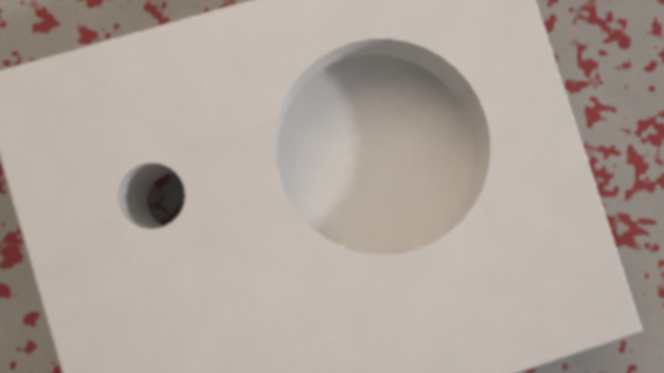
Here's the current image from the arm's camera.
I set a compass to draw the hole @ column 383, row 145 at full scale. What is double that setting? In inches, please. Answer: 1.7
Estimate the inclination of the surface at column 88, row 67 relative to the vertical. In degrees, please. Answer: 90
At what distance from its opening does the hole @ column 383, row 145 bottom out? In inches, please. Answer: 0.5
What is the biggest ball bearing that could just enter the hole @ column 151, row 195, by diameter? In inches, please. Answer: 0.5
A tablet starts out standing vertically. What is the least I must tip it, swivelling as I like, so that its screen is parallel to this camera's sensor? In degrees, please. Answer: 86
